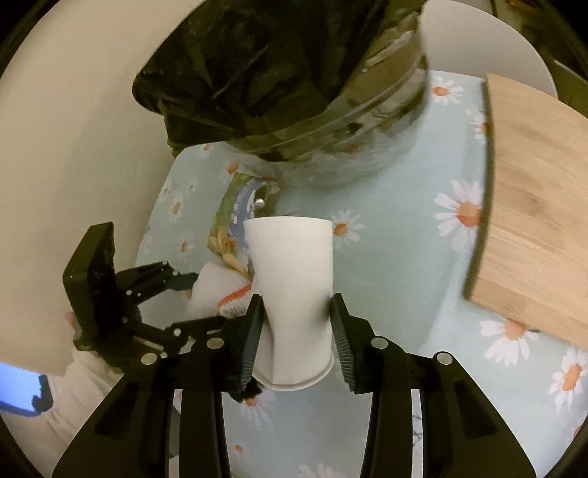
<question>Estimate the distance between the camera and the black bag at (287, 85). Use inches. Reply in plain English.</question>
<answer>From where the picture was taken, the black bag at (287, 85) is about 3.4 in away.</answer>
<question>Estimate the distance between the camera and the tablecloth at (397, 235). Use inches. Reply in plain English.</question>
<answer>From where the picture was taken, the tablecloth at (397, 235) is about 6.7 in away.</answer>
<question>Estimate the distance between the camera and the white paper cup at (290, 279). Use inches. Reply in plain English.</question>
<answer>From where the picture was taken, the white paper cup at (290, 279) is about 4.3 in away.</answer>
